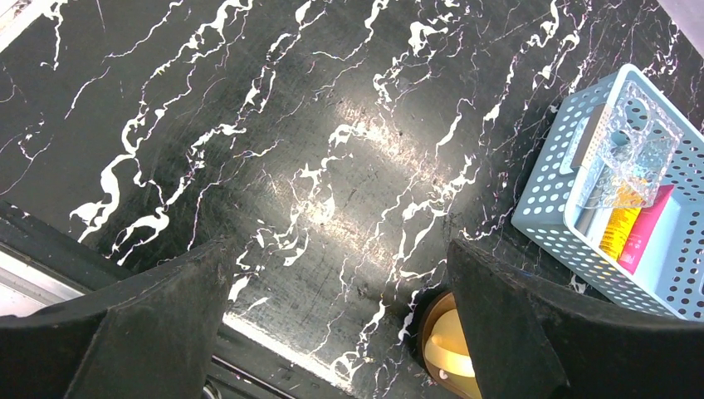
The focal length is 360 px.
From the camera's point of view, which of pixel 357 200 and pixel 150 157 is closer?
pixel 150 157

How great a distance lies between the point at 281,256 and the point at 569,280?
36.3cm

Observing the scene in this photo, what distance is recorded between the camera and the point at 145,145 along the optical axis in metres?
0.296

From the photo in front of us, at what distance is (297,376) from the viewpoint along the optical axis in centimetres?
33.2

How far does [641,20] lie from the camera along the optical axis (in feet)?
1.735

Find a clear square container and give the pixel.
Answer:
(631,158)

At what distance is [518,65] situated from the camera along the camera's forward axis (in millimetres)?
440

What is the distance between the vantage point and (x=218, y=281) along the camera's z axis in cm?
13.1

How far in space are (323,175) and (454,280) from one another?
0.222 meters

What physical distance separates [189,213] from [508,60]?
401mm

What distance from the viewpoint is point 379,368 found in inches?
13.94

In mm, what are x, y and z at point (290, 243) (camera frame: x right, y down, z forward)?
(-50, 37, 332)

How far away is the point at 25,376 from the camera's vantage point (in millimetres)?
55

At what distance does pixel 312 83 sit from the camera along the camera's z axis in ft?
1.144

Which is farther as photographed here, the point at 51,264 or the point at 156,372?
the point at 51,264

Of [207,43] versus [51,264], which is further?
[207,43]

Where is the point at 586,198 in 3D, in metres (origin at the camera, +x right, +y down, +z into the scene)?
(0.309, -0.006, 0.456)

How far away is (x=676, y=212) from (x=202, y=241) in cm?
64.6
